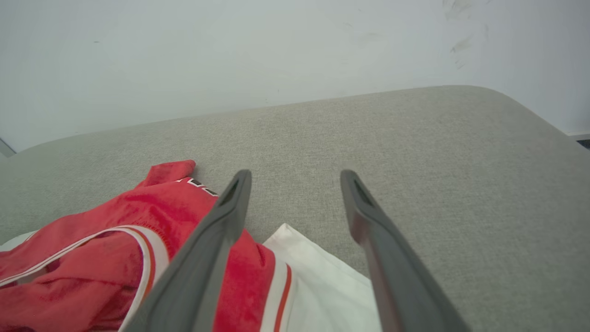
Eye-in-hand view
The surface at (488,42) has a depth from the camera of 49.1 centimeters.
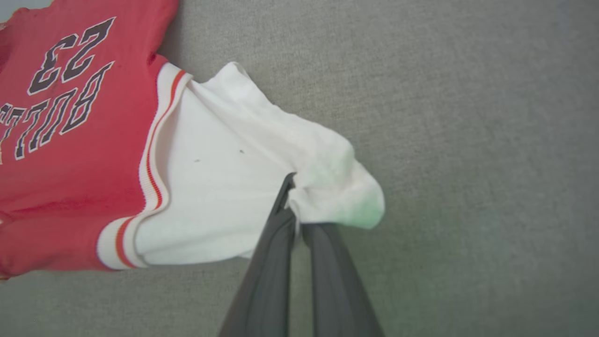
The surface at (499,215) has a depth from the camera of 11.0 centimeters.
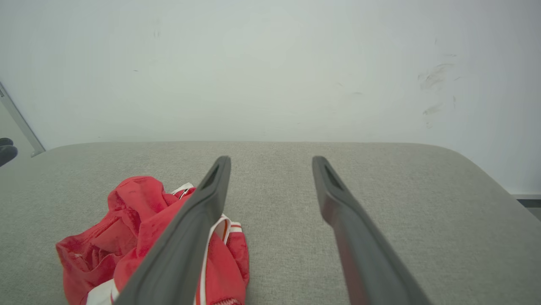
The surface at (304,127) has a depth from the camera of 63.4 centimeters.
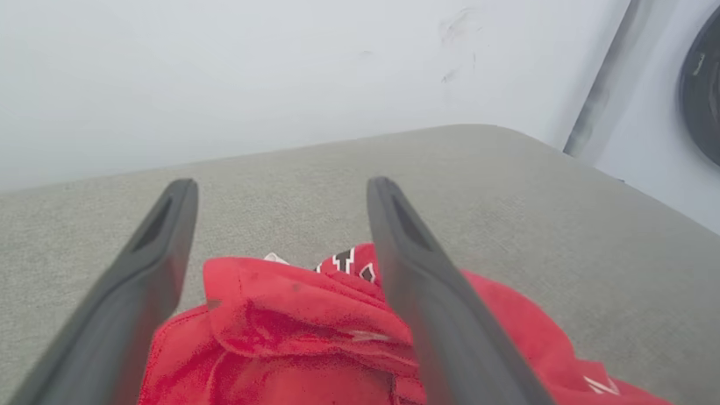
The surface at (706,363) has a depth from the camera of 34.9 centimeters.
